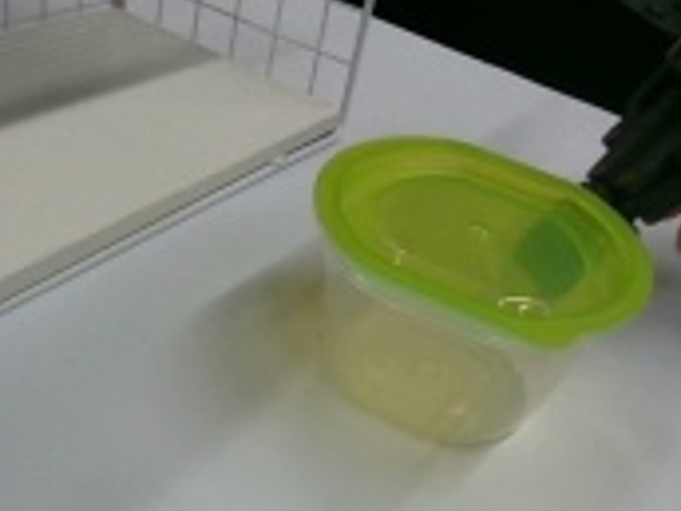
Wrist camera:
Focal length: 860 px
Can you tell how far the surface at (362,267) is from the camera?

0.252 m

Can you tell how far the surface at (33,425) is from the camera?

0.238 m

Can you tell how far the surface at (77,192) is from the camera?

0.317 m

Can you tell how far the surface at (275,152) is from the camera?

0.393 m

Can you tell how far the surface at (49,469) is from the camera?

0.226 m

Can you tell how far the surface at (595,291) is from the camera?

0.274 m

